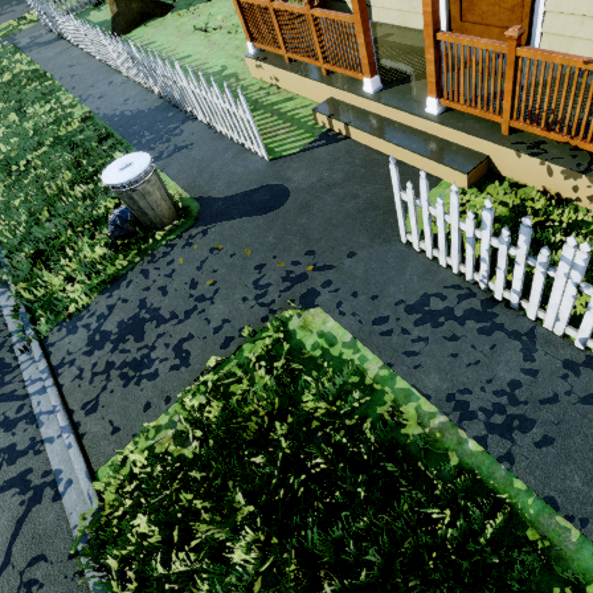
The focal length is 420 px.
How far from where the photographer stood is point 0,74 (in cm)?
1398

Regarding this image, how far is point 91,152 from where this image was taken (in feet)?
27.0

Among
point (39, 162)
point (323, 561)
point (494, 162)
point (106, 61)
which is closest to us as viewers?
point (323, 561)

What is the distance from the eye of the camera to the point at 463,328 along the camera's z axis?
379 centimetres

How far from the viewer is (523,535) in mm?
2732

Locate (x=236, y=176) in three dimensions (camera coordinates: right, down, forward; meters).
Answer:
(-0.87, -1.81, 6.55)

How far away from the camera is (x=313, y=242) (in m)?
5.13

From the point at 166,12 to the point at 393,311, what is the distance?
13.1 meters

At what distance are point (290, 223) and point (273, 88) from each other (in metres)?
3.87

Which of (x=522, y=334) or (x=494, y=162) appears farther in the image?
(x=494, y=162)

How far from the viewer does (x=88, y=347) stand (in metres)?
5.33

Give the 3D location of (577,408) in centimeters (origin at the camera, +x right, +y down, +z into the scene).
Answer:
(219, 87, 307)

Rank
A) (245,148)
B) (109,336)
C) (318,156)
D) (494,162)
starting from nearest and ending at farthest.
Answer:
(494,162) → (109,336) → (318,156) → (245,148)

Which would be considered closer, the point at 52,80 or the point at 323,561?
the point at 323,561

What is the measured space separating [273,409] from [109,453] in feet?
5.55

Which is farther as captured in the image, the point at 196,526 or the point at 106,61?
the point at 106,61

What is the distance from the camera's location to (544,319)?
11.4 ft

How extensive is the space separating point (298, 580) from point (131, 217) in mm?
4931

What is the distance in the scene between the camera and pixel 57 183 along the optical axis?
315 inches

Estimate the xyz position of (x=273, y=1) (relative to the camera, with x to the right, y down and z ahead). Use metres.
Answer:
(-0.33, -4.62, 6.71)

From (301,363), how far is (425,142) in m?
3.27

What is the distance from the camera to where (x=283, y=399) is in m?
3.99

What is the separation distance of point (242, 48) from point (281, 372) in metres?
8.34
